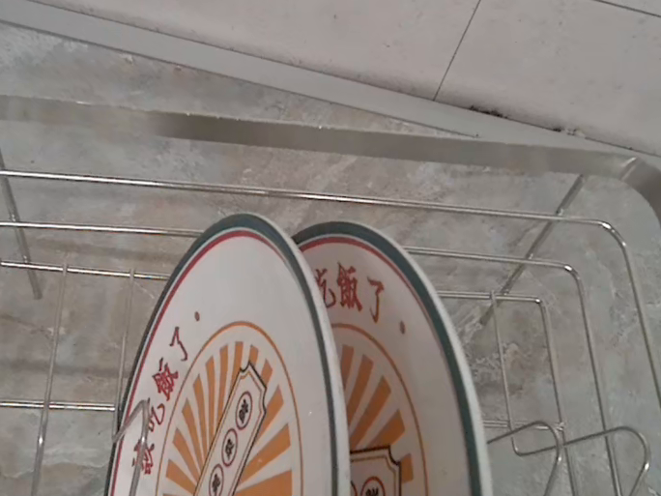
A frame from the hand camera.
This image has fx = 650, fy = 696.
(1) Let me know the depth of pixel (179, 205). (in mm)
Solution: roughly 353 mm
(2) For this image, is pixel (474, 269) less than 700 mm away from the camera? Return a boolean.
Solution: true
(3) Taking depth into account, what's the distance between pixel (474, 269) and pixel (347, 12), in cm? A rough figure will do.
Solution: roughly 16 cm
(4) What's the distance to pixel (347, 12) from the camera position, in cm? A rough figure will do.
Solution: roughly 41 cm
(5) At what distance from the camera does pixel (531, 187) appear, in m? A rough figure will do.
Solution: roughly 0.41 m
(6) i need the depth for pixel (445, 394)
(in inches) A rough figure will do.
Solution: roughly 6 in
